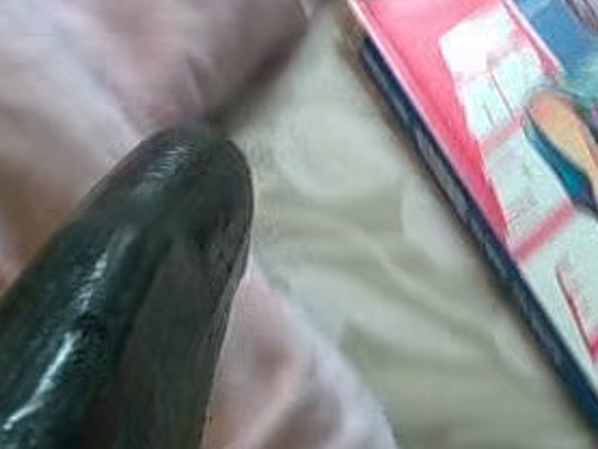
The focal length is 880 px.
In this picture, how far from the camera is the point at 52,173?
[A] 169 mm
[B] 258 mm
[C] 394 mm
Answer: A
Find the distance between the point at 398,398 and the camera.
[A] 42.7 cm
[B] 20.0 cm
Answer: B
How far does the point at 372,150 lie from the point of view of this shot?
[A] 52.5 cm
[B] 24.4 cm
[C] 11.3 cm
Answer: B
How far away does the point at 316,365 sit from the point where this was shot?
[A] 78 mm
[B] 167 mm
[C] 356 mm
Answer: B
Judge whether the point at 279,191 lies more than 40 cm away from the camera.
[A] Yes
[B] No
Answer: B
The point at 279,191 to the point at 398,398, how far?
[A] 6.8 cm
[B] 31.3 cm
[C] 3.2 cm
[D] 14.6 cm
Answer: A
